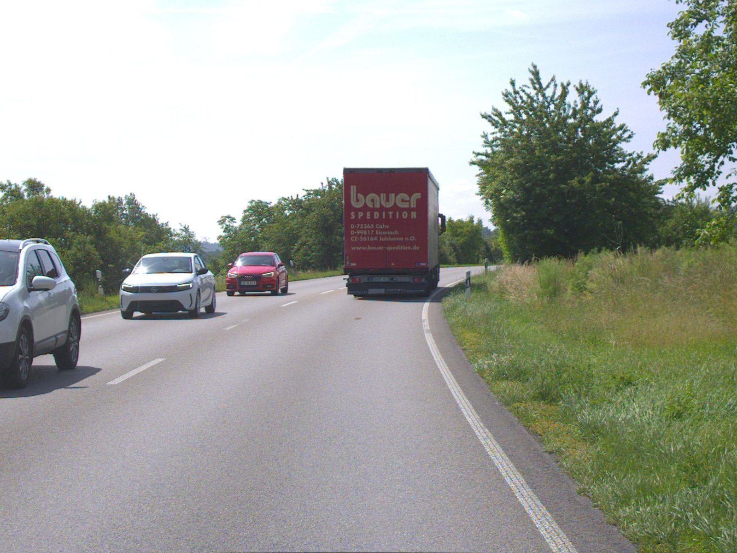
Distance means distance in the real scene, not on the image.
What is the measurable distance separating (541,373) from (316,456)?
7.01 m

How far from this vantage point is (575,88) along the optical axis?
69491 mm

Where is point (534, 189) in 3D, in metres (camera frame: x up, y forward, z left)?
(3.81, 69.56, -7.30)

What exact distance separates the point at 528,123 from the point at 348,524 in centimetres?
6242

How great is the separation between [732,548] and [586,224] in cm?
6330

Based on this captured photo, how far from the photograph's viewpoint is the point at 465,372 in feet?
64.3

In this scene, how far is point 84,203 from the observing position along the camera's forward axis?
62.2 metres

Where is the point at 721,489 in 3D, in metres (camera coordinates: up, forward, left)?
(-1.21, 9.09, -2.02)

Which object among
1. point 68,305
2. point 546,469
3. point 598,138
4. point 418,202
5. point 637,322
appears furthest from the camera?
point 598,138

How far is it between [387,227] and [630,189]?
25.6m

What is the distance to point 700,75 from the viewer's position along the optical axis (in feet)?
98.3

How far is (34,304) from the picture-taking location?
17719mm

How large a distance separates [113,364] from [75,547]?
1267 cm

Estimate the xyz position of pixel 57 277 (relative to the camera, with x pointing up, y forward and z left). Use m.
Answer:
(-0.01, 18.63, 3.68)

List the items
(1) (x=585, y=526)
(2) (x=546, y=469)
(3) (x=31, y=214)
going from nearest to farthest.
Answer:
(1) (x=585, y=526) → (2) (x=546, y=469) → (3) (x=31, y=214)

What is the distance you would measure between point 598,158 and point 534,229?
13.5 feet

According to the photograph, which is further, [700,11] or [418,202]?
[418,202]

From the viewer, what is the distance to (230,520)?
902cm

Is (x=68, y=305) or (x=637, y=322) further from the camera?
(x=637, y=322)

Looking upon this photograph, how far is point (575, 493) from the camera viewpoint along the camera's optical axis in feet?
33.1

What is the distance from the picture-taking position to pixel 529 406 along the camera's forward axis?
1512 cm

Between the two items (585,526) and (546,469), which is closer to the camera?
(585,526)

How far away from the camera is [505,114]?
6973 centimetres
